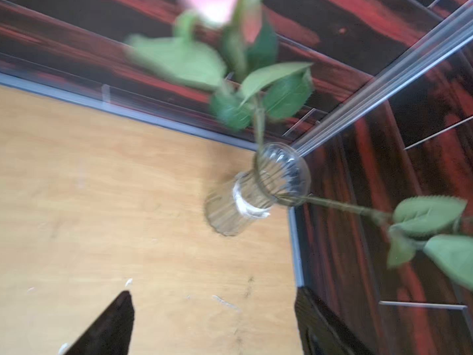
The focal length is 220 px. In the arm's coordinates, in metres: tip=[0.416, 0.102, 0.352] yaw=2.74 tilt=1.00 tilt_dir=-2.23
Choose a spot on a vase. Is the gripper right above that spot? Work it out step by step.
Vase: at (240, 203)
Where the gripper would land: (136, 299)
Error right in the image ≈ 0.136 m
Error up in the image ≈ 0.135 m
Image right, in the arm's axes = (cos(yaw), sin(yaw)) = (cos(2.74), sin(2.74)) = (-0.920, 0.391)
Image up, in the arm's axes = (-sin(yaw), cos(yaw)) = (-0.391, -0.920)
Move = error right × image right + error up × image up = 0.136 × (-0.920, 0.391) + 0.135 × (-0.391, -0.920) = (-0.178, -0.071) m
Target = tip + move = (0.416, 0.102) + (-0.178, -0.071) = (0.238, 0.031) m
Distance to move = √((-0.178)² + (-0.071)²) = 0.192 m
Lined up (within 0.02 m)? 0.192 ≥ 0.02, so no
